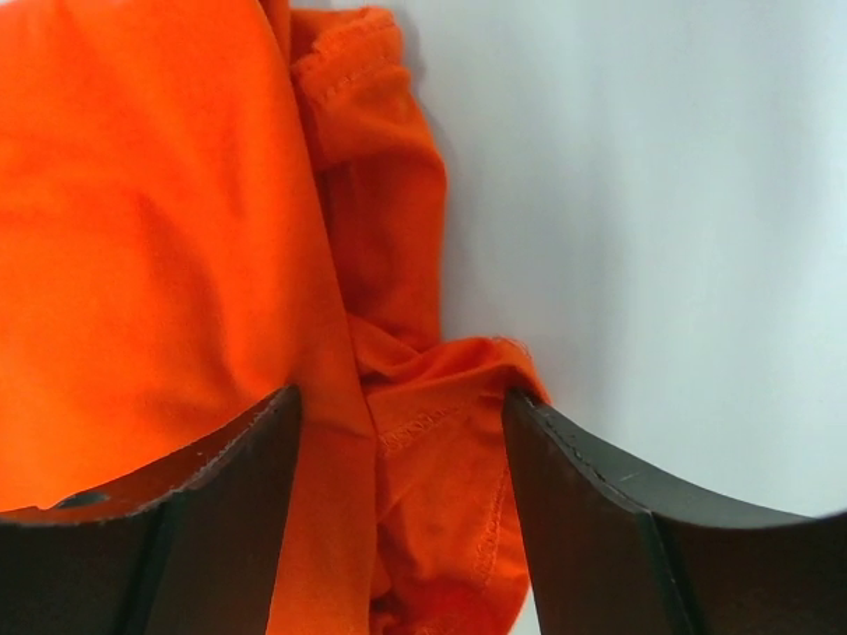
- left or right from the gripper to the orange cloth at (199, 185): left
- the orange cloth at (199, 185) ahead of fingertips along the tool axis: 3.5 cm
